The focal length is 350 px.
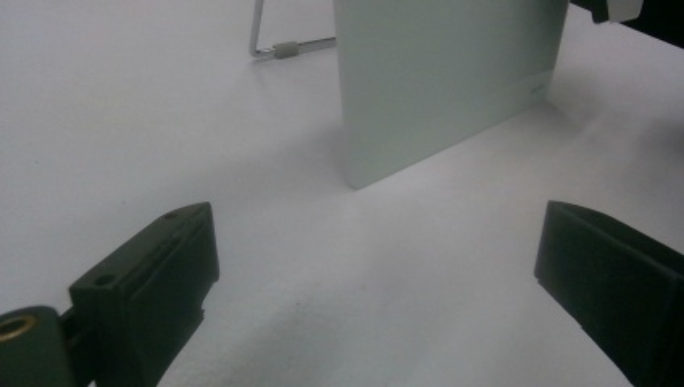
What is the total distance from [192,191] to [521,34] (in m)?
0.231

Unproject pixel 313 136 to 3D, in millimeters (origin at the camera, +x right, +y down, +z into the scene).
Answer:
(-18, -37, 223)

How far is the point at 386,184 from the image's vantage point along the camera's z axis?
7.92 inches

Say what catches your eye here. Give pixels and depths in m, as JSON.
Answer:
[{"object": "board", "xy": [436, 79], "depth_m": 0.199}]

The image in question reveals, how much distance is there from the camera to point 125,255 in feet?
0.217

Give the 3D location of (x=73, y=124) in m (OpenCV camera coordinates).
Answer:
(-0.155, -0.040, 0.200)

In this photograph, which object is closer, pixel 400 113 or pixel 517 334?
pixel 517 334

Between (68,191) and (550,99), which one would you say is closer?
(68,191)

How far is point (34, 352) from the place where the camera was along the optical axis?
0.048m

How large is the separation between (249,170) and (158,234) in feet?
0.407

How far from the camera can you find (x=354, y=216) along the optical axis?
18.2 cm

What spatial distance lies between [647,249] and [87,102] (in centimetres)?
27.0

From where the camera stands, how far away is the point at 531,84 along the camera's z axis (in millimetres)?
271

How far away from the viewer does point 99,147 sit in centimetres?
19.1

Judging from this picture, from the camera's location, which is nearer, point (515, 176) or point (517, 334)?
point (517, 334)

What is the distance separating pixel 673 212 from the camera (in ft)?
0.731

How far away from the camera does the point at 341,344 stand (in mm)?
137

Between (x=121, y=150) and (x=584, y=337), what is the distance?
24.8cm
